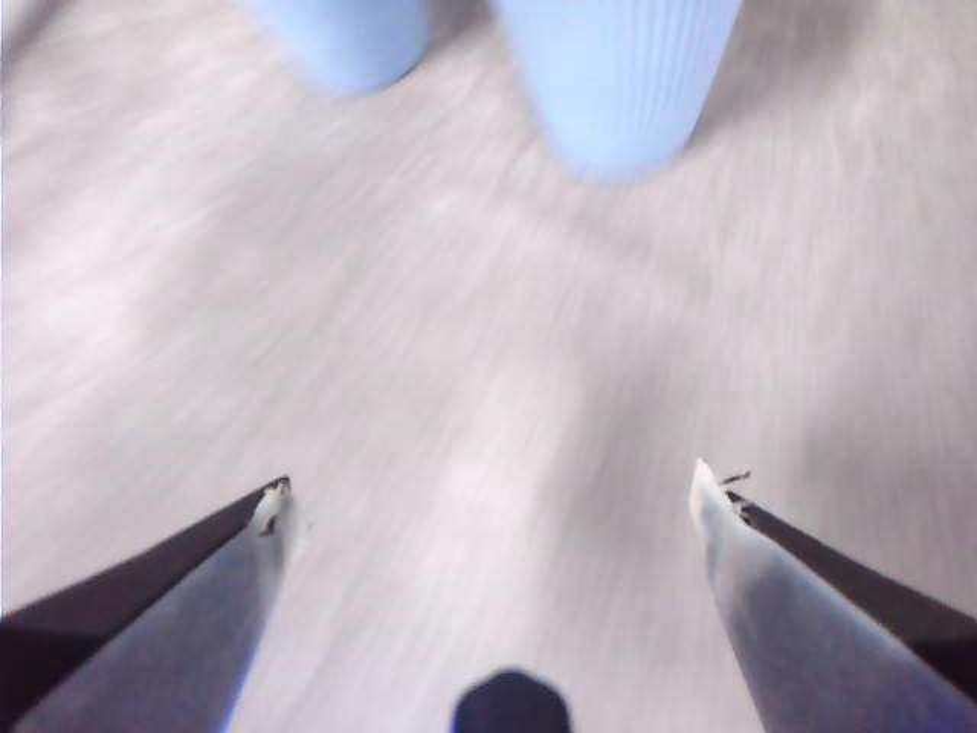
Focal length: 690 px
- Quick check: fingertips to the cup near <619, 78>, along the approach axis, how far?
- 0.076 m
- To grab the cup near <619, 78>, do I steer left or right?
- right
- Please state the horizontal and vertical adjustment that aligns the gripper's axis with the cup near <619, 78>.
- right: 0.031 m, up: 0.077 m
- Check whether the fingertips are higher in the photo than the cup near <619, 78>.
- no
